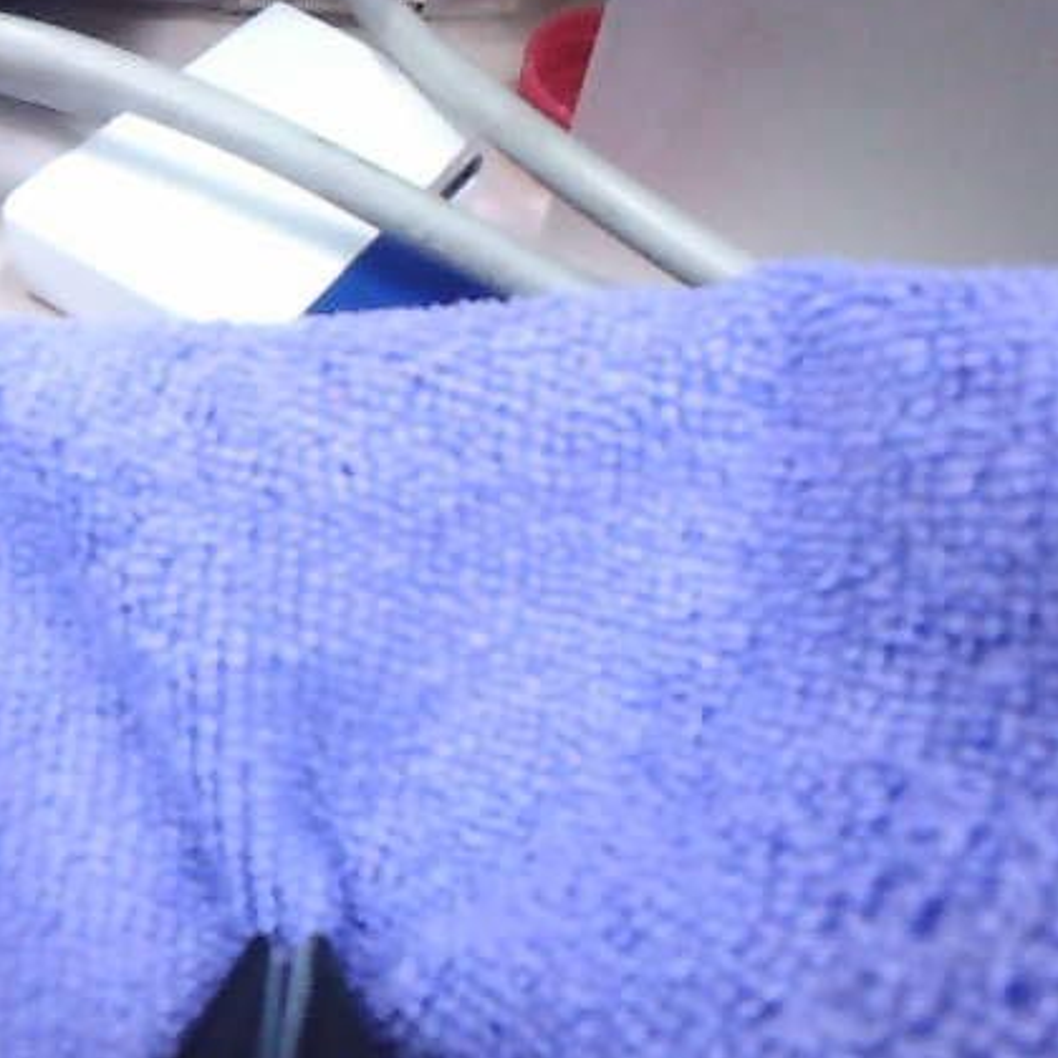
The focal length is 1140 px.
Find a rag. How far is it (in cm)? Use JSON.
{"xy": [430, 667], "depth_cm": 10.1}
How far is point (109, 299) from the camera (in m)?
0.147
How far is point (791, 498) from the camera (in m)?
0.093
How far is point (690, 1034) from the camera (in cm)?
8.1
